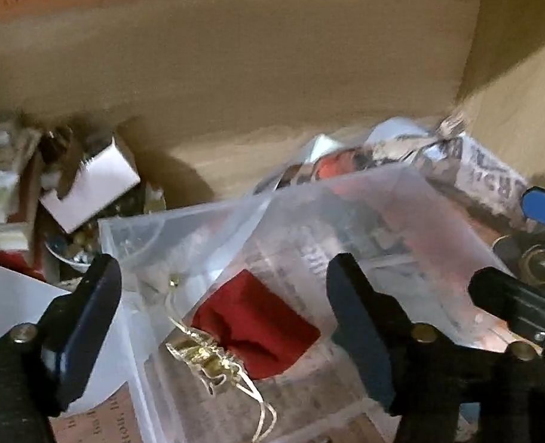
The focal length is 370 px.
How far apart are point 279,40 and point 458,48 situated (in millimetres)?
260

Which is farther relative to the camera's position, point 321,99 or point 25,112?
point 321,99

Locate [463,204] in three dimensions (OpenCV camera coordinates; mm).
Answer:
(226, -12, 392)

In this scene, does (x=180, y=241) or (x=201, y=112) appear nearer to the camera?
(x=180, y=241)

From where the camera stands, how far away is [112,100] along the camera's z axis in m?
0.271

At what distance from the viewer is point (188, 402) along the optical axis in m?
0.220

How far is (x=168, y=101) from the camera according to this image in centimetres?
29.6

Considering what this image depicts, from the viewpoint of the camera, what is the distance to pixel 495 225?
1.221 feet

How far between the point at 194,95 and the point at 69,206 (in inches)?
5.71

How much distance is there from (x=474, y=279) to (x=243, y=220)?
18.3 centimetres

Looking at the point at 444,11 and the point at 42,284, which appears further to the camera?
the point at 444,11

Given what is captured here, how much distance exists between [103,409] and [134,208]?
158 mm

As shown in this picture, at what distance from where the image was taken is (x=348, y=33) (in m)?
0.321

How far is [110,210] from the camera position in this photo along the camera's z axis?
263 mm

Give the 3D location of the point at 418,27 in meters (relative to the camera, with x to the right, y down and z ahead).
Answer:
(0.172, -0.208, 0.348)

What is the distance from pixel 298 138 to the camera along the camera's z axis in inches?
15.30

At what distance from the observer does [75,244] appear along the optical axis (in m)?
0.251
